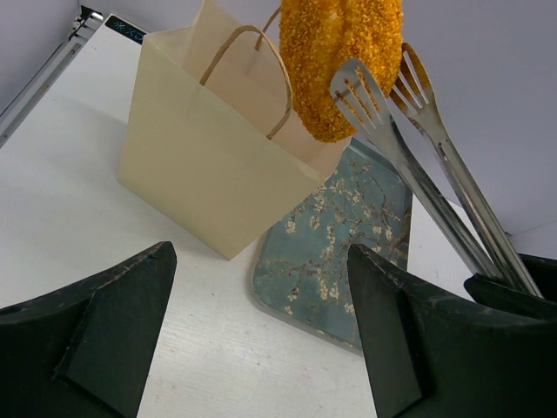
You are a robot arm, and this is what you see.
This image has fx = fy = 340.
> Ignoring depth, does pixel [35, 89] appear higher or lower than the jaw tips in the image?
Pixel [35, 89] is higher in the image.
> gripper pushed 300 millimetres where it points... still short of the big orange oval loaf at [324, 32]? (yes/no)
No.
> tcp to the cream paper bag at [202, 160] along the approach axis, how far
The cream paper bag at [202, 160]: 204 millimetres.
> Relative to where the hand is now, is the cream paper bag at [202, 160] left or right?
Hmm, left.
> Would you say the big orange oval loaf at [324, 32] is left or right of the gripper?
Easy: right.
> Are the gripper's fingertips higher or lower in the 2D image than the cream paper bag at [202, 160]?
The gripper's fingertips are lower in the 2D image.
